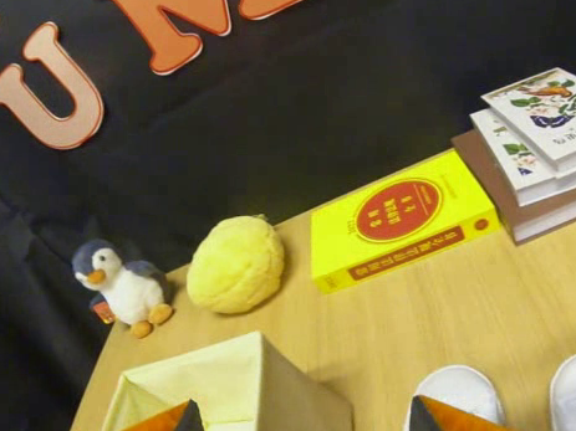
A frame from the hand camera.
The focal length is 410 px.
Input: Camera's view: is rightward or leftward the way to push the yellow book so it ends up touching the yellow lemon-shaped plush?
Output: leftward
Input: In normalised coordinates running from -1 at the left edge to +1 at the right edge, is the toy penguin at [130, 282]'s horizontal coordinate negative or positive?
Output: negative
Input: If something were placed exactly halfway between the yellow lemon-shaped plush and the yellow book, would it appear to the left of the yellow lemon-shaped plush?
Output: no
